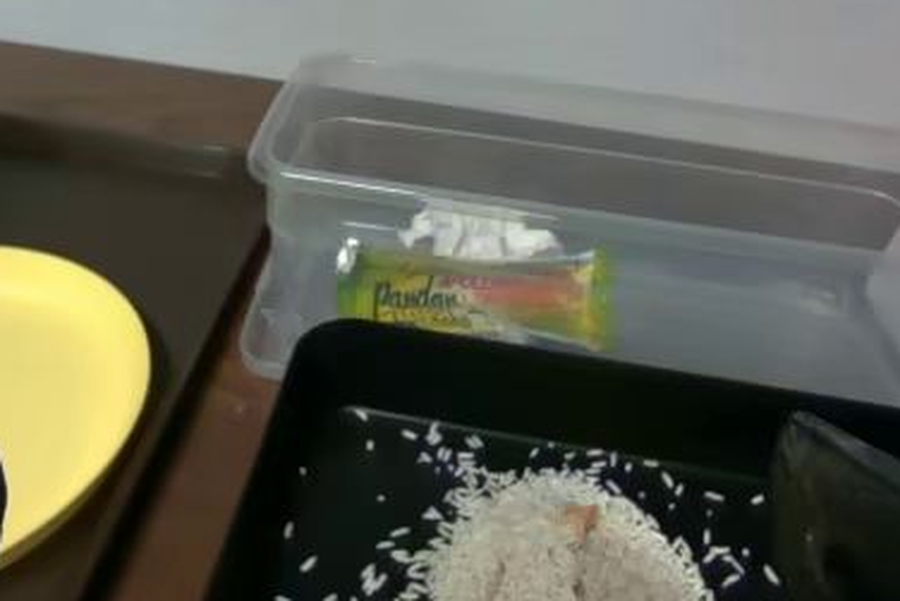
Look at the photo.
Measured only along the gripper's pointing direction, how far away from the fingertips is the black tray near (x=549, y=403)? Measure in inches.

6.9 inches

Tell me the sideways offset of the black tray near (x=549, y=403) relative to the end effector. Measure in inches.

right: 2.8 inches

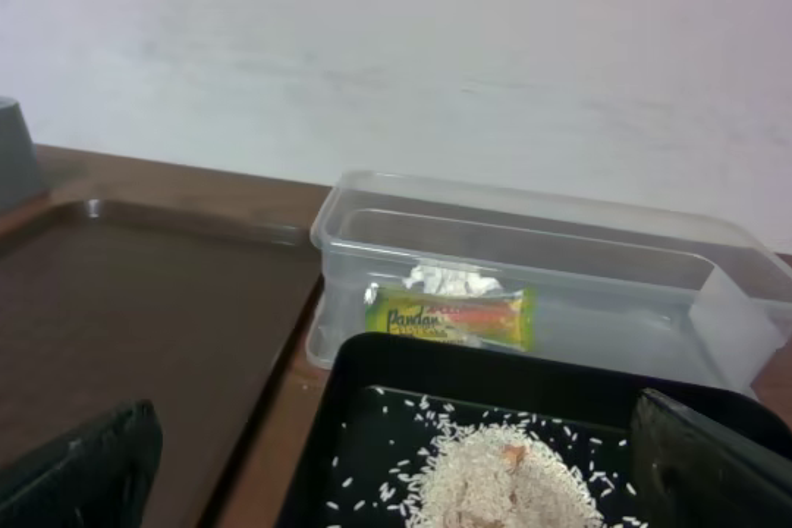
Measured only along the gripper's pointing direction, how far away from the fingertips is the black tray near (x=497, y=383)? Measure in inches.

6.9 inches

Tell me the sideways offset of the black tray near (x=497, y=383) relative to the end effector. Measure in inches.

right: 2.8 inches

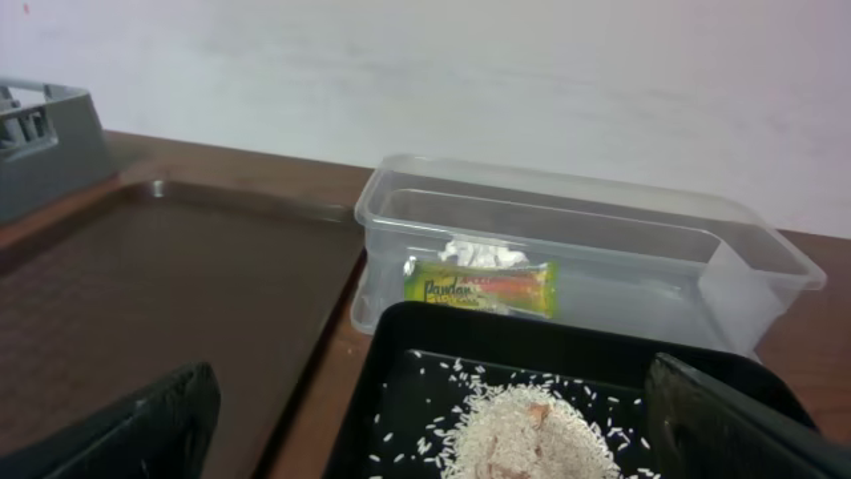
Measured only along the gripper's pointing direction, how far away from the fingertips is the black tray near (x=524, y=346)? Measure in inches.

6.9 inches

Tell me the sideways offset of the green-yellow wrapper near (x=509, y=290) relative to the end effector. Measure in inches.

right: 2.8 inches

